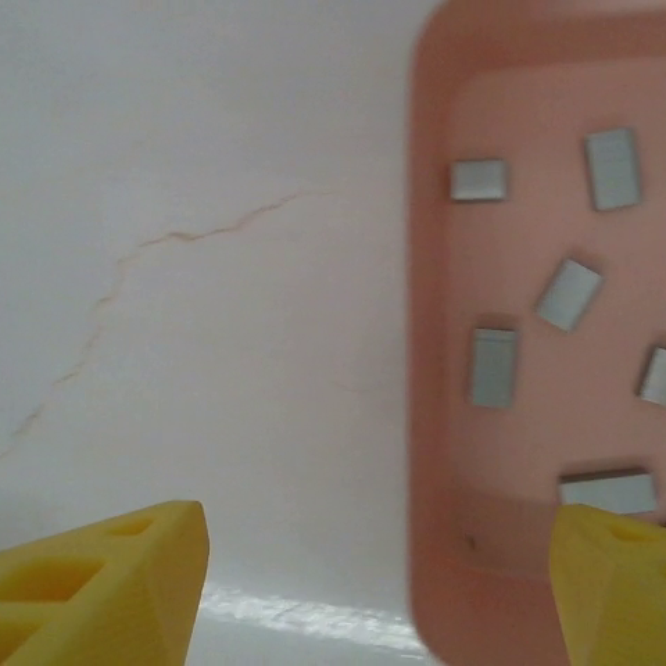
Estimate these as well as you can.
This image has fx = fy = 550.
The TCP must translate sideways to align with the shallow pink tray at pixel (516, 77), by 0.042 m right.
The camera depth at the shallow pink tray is 0.166 m.
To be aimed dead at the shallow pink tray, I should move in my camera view up.
